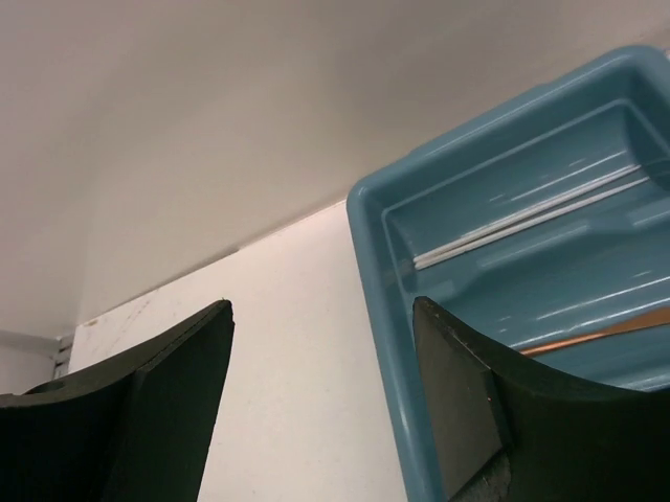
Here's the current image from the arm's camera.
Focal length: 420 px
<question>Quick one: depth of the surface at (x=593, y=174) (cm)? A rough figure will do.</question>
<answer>Its depth is about 39 centimetres.</answer>
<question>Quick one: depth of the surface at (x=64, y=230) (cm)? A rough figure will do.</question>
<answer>Its depth is about 55 centimetres.</answer>
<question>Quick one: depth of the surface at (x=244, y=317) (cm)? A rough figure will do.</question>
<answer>Its depth is about 58 centimetres.</answer>
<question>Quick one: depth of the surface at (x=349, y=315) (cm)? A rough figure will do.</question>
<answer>Its depth is about 49 centimetres.</answer>
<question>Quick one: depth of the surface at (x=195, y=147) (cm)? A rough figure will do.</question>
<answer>Its depth is about 46 centimetres.</answer>
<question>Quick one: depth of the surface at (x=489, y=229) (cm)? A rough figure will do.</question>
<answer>Its depth is about 43 centimetres.</answer>
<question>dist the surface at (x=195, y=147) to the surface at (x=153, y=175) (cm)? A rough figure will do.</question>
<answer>It's about 7 centimetres.</answer>
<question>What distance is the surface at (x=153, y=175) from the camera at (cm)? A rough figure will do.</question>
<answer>It's 48 centimetres away.</answer>
